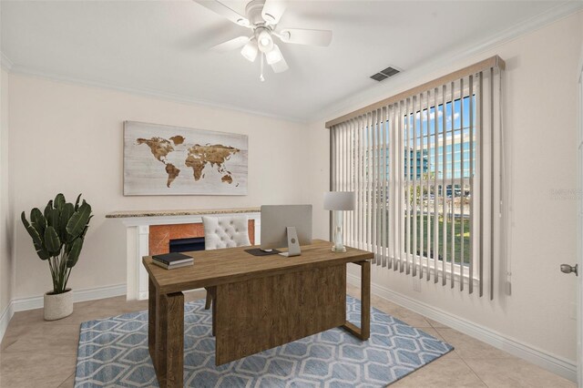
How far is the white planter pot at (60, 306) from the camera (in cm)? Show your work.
Edge pixels: (52, 291), (52, 320)
True span ≈ 29.7 cm
Apparent span = 320 - 291 = 29 px
Focal length ≈ 280 px
Depth = focal length · true span / apparent span = 280 · 29.7 / 29 = 286.8 cm
